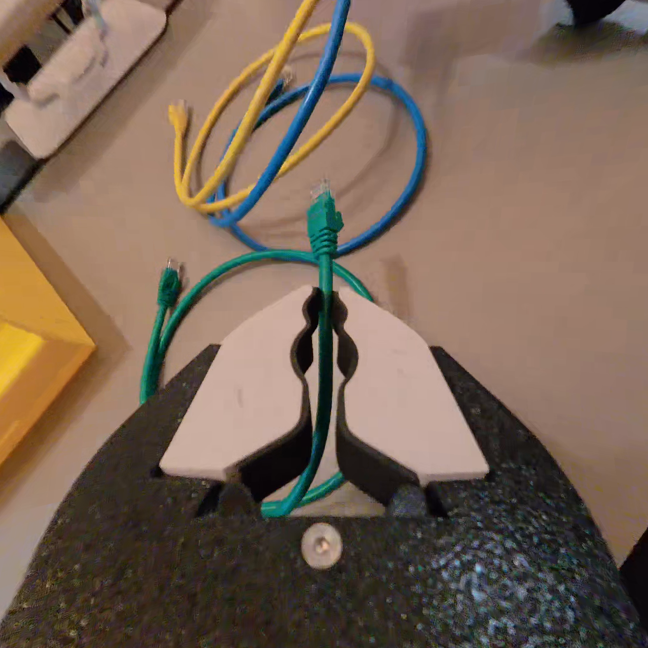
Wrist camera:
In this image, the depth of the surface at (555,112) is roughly 20.2 cm.
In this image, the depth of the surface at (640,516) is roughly 14.1 cm.
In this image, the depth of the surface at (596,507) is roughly 14.6 cm.
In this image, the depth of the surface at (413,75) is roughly 24.6 cm.
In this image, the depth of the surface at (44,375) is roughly 23.3 cm.
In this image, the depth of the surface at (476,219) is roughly 20.0 cm.
